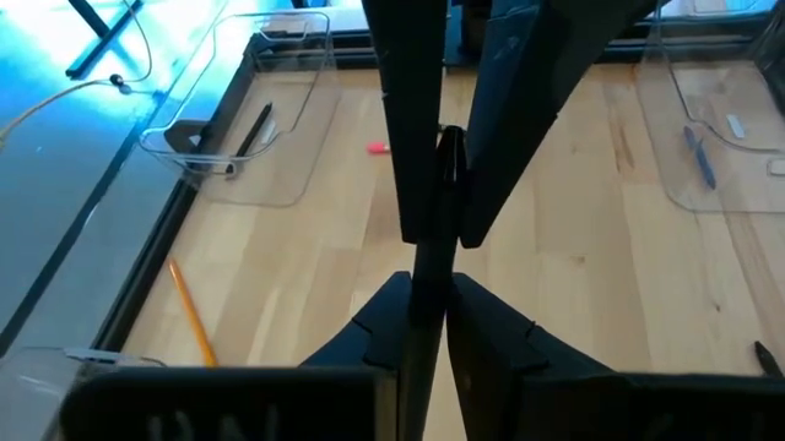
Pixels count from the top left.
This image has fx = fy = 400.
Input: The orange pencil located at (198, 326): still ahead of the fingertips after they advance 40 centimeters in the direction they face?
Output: No
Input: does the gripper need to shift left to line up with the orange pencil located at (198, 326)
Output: Yes
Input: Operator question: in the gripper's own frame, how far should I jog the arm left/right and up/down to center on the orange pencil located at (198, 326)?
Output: 22.4 centimeters left and 19.3 centimeters down
